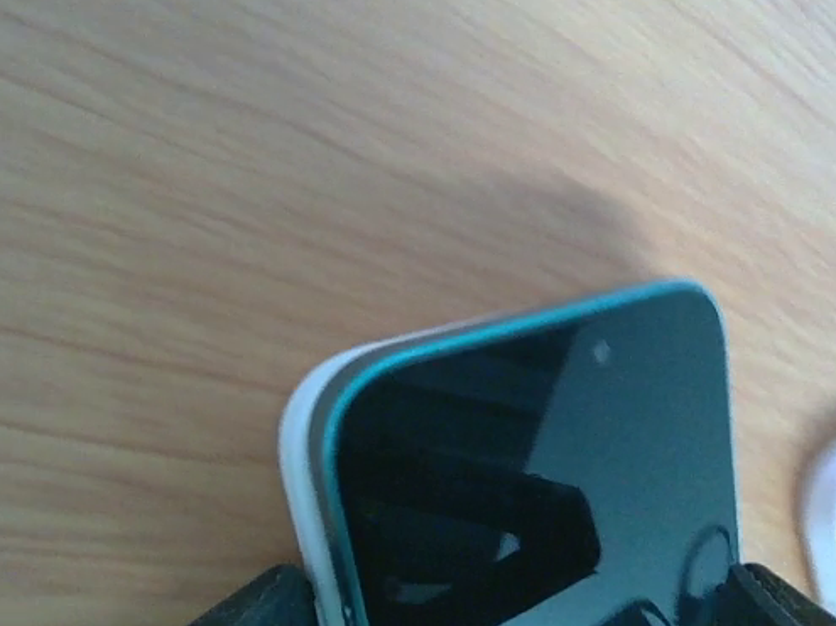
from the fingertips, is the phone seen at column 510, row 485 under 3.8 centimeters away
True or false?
true
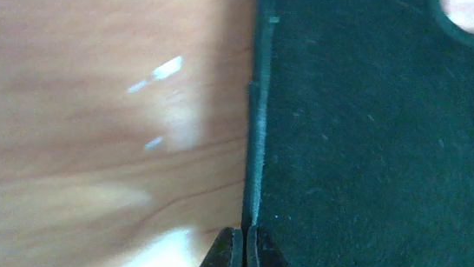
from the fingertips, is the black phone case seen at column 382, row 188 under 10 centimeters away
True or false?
true
